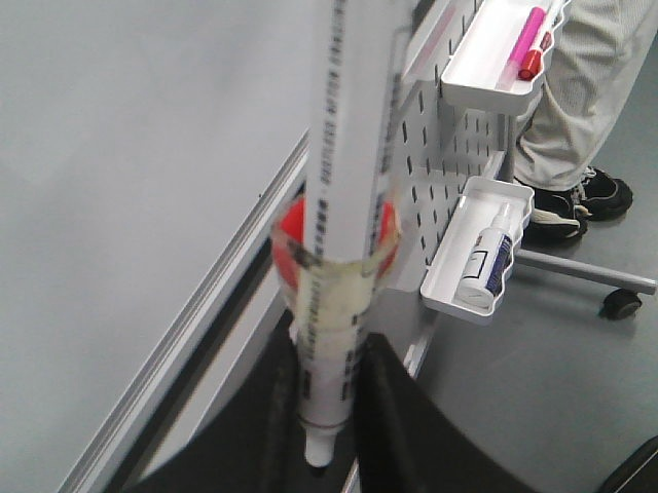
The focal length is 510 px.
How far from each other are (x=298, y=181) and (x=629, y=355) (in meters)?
0.931

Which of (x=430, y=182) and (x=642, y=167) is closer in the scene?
(x=430, y=182)

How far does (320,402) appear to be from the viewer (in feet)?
0.366

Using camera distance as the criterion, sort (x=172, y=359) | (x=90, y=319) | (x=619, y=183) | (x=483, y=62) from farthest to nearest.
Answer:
(x=619, y=183) → (x=483, y=62) → (x=172, y=359) → (x=90, y=319)

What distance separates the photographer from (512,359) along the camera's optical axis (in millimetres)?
1006

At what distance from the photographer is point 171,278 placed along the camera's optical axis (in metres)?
0.222

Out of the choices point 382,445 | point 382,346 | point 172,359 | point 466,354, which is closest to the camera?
point 382,445

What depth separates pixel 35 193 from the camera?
16.1 centimetres

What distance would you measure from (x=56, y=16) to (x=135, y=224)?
0.076 m

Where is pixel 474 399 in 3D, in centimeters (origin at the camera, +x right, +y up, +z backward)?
(27.7, -33.1, -97.7)

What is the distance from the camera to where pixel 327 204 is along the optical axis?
0.089 metres

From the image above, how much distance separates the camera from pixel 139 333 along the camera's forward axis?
0.699ft

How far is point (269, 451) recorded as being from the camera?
2.73 inches

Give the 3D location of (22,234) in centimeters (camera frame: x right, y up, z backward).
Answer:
(-9.6, -0.3, -16.1)

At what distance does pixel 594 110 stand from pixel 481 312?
0.564 m

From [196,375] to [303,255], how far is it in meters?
0.189

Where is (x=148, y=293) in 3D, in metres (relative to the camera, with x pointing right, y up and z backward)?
(-0.076, -0.028, -0.212)

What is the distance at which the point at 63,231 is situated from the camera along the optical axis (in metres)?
0.173

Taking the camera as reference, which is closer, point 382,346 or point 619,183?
point 382,346

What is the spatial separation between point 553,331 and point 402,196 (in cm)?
71.0

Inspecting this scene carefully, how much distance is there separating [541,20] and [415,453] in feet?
1.881

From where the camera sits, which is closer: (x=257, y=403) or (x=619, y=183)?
(x=257, y=403)

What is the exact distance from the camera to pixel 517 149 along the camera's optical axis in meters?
1.013
